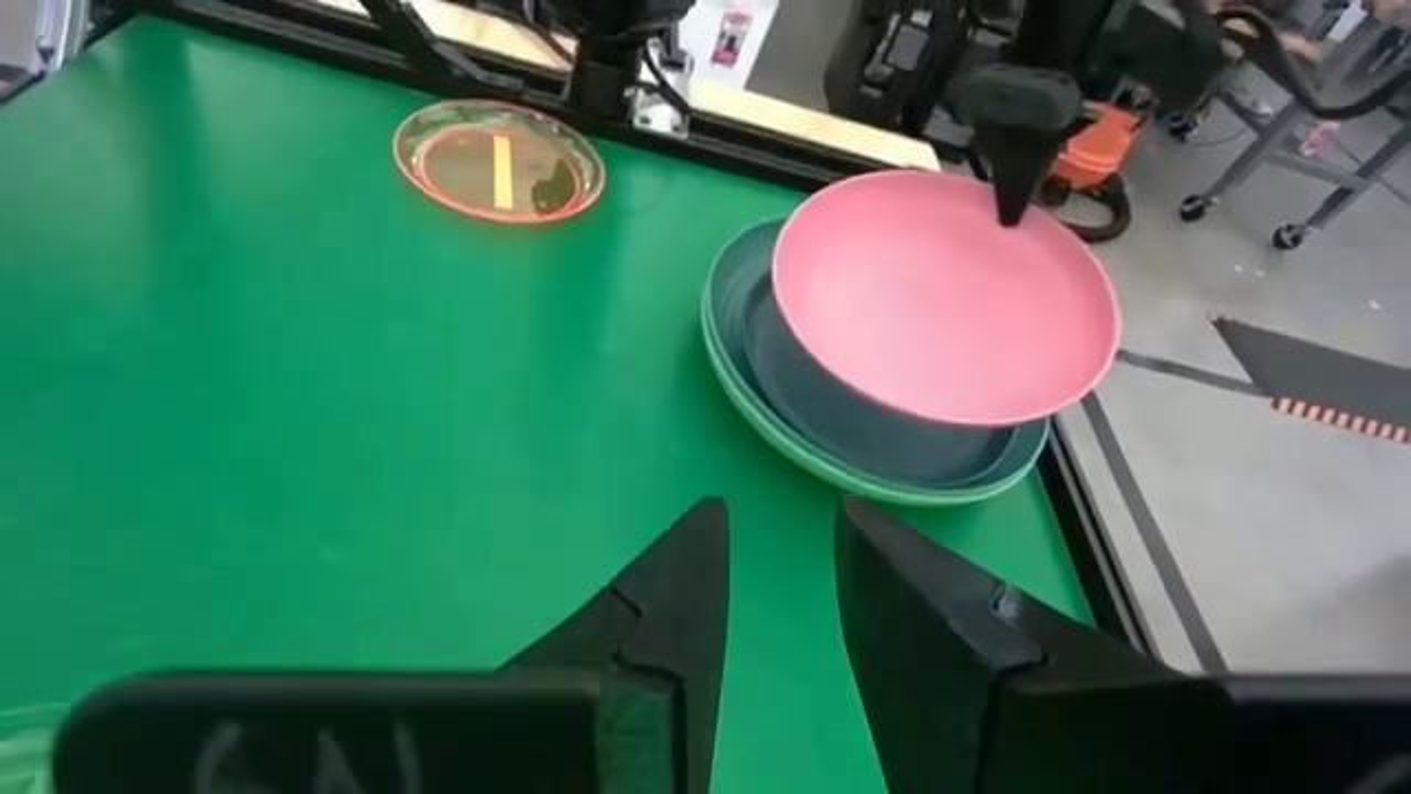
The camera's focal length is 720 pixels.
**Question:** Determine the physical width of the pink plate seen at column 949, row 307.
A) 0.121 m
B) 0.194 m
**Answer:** B)

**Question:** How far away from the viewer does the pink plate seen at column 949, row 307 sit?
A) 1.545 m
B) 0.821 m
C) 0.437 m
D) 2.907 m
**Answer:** C)

